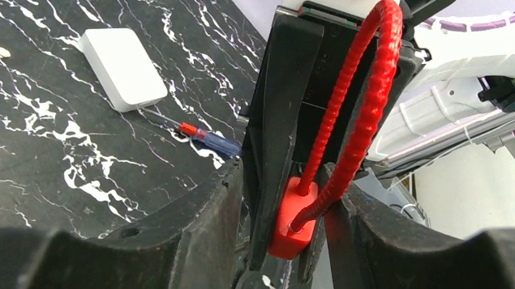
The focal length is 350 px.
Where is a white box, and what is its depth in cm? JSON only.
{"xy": [111, 47], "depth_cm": 42.6}
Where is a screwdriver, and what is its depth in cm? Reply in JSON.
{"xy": [224, 146], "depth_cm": 51.7}
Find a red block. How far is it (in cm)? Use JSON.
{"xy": [288, 243], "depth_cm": 16.0}
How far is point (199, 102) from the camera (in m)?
0.54
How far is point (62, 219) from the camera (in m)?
0.32
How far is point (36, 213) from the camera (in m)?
0.31
